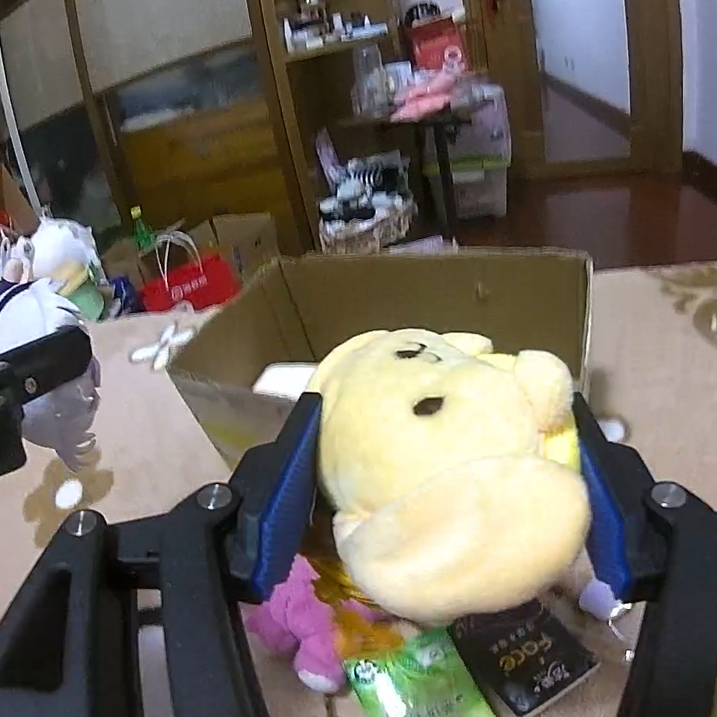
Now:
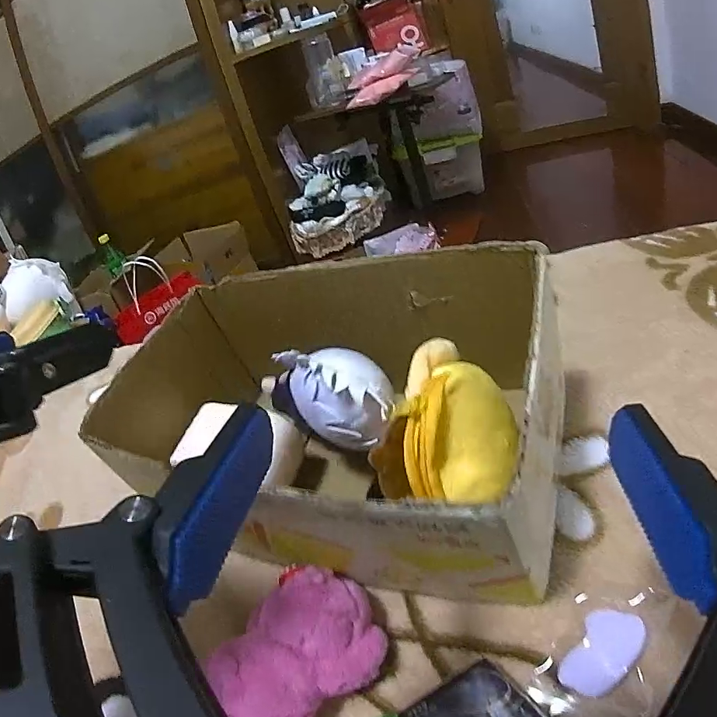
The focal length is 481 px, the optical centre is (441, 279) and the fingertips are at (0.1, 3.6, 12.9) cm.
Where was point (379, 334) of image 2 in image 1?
[441, 317]
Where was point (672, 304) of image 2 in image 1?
[680, 325]
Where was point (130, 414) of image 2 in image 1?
[211, 358]
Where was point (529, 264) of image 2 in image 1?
[580, 271]
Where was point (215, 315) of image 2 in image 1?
[291, 286]
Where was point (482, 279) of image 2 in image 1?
[540, 279]
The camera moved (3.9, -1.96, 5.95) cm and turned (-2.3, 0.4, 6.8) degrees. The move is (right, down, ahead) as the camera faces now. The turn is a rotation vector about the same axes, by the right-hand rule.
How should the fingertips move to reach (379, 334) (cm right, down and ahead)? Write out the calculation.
In image 1: (441, 317)
Lens distortion: small
Without the rotation = (441, 317) rotated by (2.3, -0.4, -6.8) degrees = (441, 298)
Disparity in x = 441 - 379 = 62 px
Pixels from centre = 441 - 441 = 0 px
Depth = (focal length * move right - pixels from centre * move ahead) / disparity = (481 * 3.9 - 0 * 5.95) / 62 = (1875.9 - 0) / 62 = 1875.9 / 62 = 30.3 cm
Right of the camera = (x - centre x) * depth / focal length = (379 - 441) * 30.3 / 481 = -3.9 cm
Down from the camera = (y - centre y) * depth / focal length = (334 - 279) * 30.3 / 481 = 3.5 cm
Offset = (right, down, depth) - fingertips = (-3.9, 3.5, 30.3) - (0.1, 3.6, 12.9) = (-4.0, -0.1, 17.4) cm
If I closed now, would that point be between the fingertips? no
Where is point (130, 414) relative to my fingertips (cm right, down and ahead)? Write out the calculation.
In image 1: (211, 358)
Lens distortion: too large to triangulate
Depth: about 24.4 cm
Right of the camera: about -19.3 cm
Down from the camera: about 8.4 cm
Offset = (right, down, depth) - fingertips = (-19.3, 8.4, 24.4) - (0.1, 3.6, 12.9) = (-19.4, 4.8, 11.5) cm
If I closed now, would that point be between the fingertips? no
